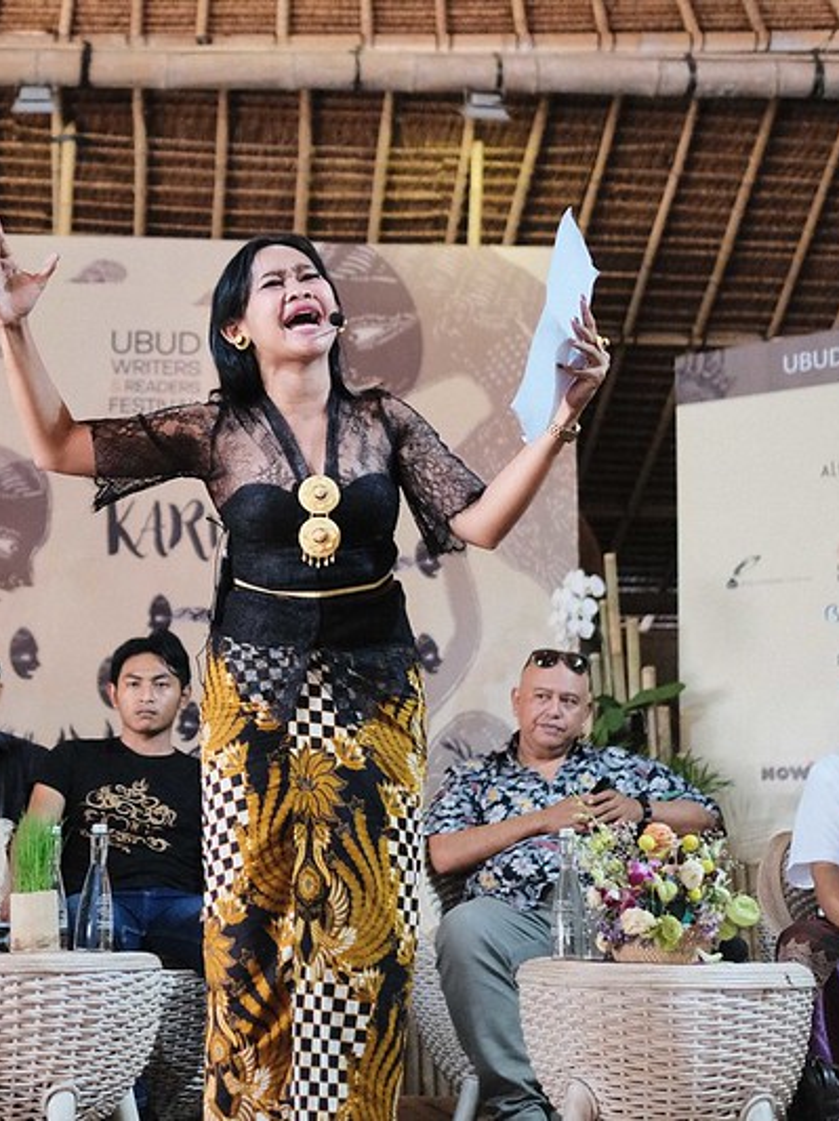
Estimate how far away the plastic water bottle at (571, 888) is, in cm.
354.5
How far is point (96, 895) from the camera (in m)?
3.539
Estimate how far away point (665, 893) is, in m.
3.346
